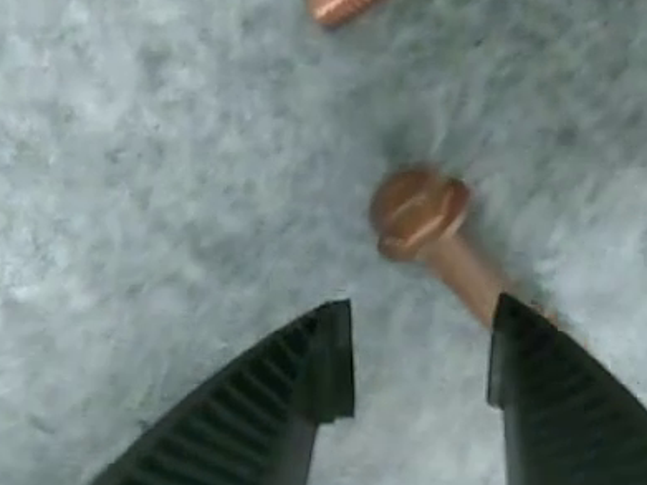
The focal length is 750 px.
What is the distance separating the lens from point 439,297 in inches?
6.29

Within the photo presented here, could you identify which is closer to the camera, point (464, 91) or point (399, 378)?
point (464, 91)

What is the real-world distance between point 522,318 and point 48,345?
10.2 centimetres

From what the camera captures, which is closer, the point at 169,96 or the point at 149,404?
the point at 169,96

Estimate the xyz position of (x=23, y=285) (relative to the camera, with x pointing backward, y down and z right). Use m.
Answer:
(-0.162, 0.009, -0.061)

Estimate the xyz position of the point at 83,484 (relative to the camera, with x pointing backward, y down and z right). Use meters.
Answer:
(-0.186, 0.056, -0.056)

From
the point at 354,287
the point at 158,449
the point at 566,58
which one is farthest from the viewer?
the point at 354,287

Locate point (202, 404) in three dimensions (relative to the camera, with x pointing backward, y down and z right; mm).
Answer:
(-107, 22, -17)

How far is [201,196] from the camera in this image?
0.498 ft

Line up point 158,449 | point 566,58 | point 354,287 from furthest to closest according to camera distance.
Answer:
1. point 354,287
2. point 566,58
3. point 158,449

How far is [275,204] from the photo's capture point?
0.499ft

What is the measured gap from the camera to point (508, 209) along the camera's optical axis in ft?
0.49

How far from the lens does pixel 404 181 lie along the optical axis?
0.14 m

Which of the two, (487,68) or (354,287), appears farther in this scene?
(354,287)

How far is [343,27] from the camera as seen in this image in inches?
5.34

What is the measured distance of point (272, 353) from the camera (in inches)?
4.71

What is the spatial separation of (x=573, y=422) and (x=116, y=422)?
11.3 cm

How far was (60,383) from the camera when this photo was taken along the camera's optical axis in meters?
0.17

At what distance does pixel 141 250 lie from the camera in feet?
0.52

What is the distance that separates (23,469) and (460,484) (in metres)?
0.10

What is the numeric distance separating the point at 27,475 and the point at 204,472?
4.21 inches

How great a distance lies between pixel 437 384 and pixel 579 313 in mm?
36

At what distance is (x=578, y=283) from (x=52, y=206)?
0.11m
